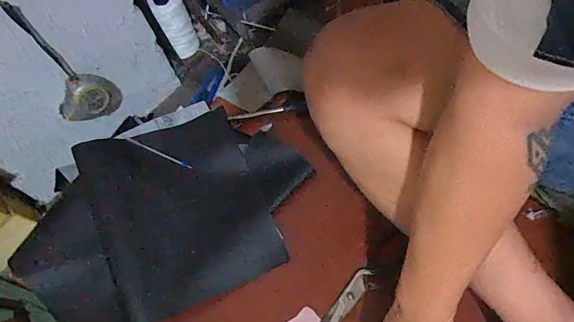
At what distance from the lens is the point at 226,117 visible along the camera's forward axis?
713 millimetres

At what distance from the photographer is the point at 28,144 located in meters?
0.633

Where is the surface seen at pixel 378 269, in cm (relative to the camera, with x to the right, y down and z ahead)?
(12.8, 15.1, 56.2)

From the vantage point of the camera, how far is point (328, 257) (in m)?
0.586

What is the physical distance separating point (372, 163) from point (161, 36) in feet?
1.641

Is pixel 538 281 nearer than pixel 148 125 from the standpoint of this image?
Yes

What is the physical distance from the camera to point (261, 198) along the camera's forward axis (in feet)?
2.123

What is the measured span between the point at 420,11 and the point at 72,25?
0.478 m

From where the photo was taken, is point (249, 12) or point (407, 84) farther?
point (249, 12)

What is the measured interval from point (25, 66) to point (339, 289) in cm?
53.1

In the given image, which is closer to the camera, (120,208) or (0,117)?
(0,117)

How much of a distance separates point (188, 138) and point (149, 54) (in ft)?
0.530

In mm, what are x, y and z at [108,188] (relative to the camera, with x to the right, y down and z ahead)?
(-283, 42, 663)

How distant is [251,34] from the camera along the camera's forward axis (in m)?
0.825

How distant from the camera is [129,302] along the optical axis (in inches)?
23.42

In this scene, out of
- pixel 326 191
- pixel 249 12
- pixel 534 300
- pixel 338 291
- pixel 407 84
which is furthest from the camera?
pixel 249 12

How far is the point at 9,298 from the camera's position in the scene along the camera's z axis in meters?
0.600

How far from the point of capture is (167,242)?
25.09 inches

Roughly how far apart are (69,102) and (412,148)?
501mm

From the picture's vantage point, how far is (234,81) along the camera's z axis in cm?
75.9

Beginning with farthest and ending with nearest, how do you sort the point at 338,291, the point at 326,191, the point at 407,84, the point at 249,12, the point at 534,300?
the point at 249,12 → the point at 326,191 → the point at 338,291 → the point at 534,300 → the point at 407,84

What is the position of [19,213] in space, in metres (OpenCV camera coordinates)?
(-0.383, 0.075, 0.607)

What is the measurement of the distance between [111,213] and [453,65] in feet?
1.803
